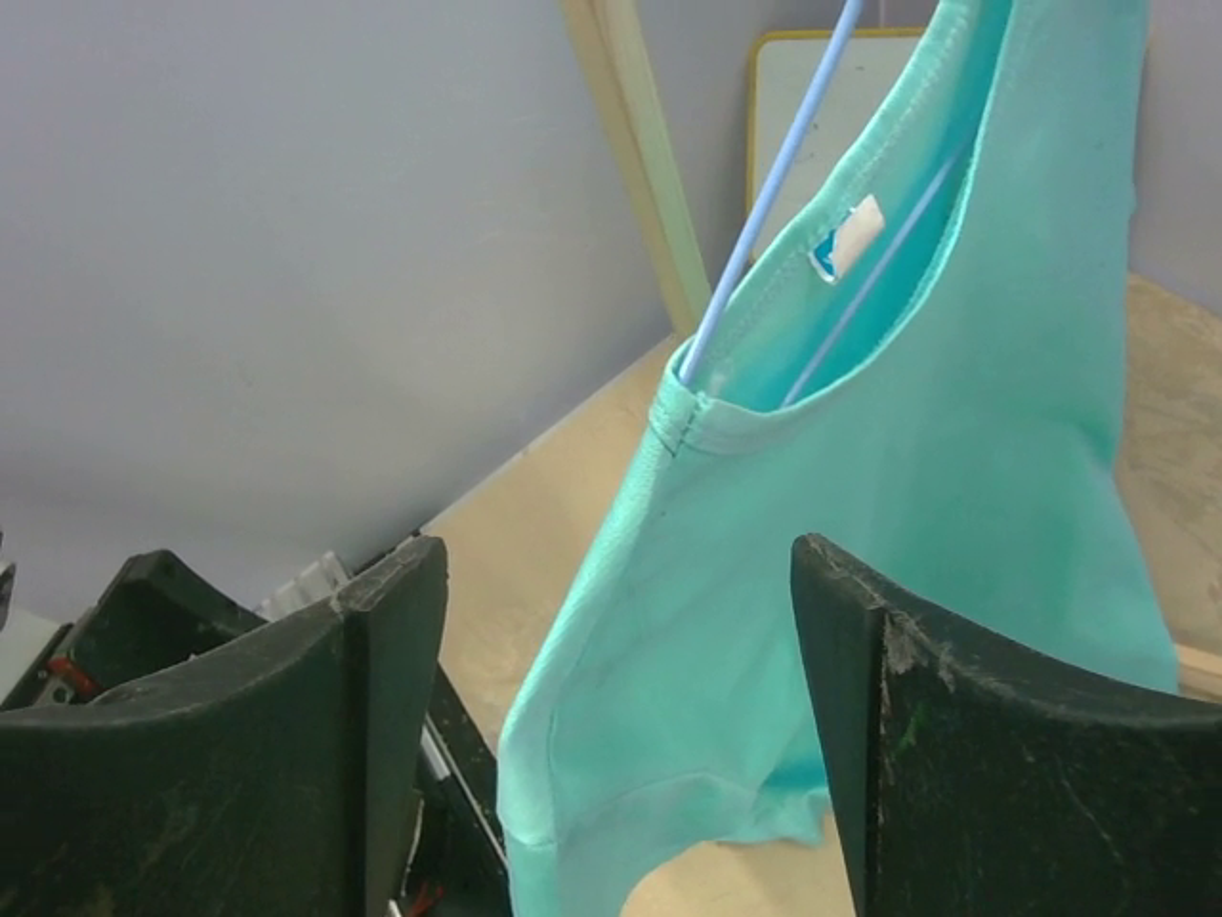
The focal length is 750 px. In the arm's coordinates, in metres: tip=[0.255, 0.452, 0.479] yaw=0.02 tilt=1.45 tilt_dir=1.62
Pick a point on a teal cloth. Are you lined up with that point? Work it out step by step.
Teal cloth: pixel (948, 449)
Going straight down, the gripper lands at: (754, 758)
Offset right in the image ≈ 0.122 m
Offset up in the image ≈ 0.171 m
Image right, in the arm's axes = (cos(yaw), sin(yaw)) = (cos(0.02), sin(0.02)) = (1.000, 0.020)
Image up, in the arm's axes = (-sin(yaw), cos(yaw)) = (-0.020, 1.000)
Move = offset right * image right + offset up * image up = 0.122 * (1.000, 0.020) + 0.171 * (-0.020, 1.000) = (0.119, 0.173) m
Target = tip + move = (0.255, 0.452) + (0.119, 0.173) = (0.374, 0.625) m
Length of the move = sqrt(0.119^2 + 0.173^2) = 0.210 m
Lined up (within 0.02 m)? 0.210 >= 0.02, so no
